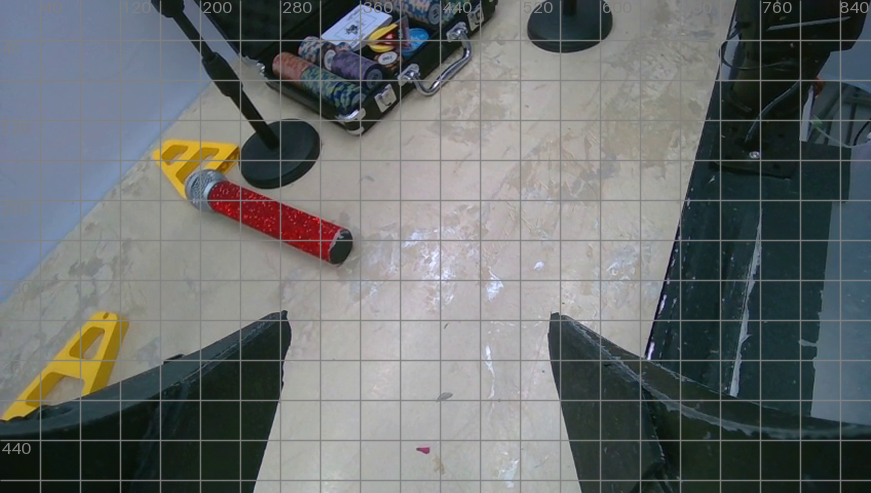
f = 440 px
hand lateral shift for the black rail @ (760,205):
Right: 301 millimetres.
